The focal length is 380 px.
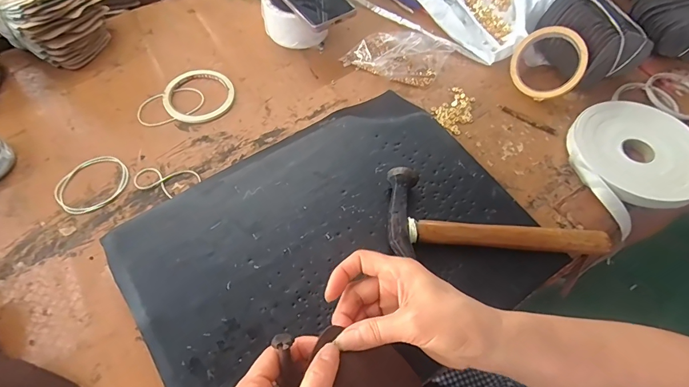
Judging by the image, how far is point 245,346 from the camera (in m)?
0.364

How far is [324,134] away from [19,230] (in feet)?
1.189

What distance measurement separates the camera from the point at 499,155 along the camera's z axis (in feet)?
1.664

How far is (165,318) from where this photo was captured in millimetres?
373

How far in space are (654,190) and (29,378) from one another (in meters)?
0.671

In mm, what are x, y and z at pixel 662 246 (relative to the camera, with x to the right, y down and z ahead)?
(975, 164, 1173)

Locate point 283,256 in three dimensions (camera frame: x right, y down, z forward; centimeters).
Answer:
(-6.5, 6.7, 40.8)

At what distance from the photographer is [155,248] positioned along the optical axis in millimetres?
406

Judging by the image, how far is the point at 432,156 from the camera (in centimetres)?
47.8

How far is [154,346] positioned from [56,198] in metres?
0.227

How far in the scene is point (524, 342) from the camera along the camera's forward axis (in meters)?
0.295

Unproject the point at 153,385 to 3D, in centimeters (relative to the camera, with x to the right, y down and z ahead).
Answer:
(-17.9, 18.1, 36.0)

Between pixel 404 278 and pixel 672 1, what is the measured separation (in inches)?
24.28

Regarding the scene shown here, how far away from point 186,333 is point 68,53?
43.4 cm

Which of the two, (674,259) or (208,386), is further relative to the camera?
(674,259)

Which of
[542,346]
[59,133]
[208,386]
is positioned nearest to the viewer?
[542,346]

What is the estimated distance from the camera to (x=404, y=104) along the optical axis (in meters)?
0.537

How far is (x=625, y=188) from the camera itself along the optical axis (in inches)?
17.83

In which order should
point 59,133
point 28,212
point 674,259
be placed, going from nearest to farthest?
point 28,212, point 59,133, point 674,259

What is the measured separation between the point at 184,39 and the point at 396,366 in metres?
0.556

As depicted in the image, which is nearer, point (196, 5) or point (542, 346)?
point (542, 346)

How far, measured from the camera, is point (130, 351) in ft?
1.225

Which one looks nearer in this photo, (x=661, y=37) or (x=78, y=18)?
(x=78, y=18)
